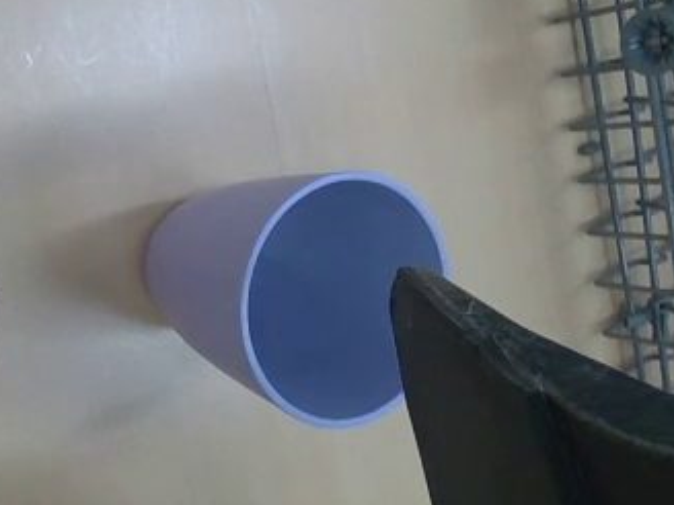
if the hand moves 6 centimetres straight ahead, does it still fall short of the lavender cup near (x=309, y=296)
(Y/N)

Y

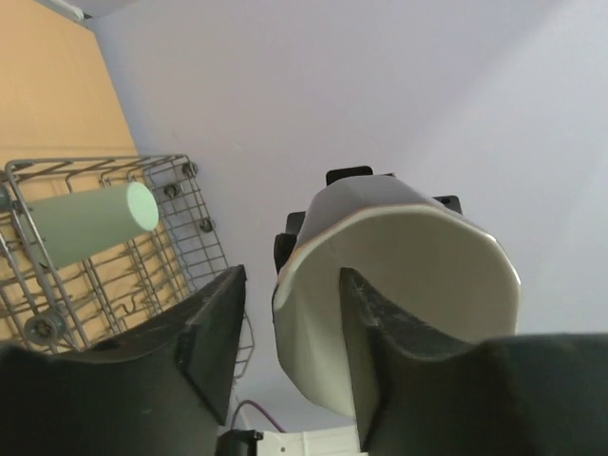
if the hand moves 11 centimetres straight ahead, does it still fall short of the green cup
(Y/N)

Y

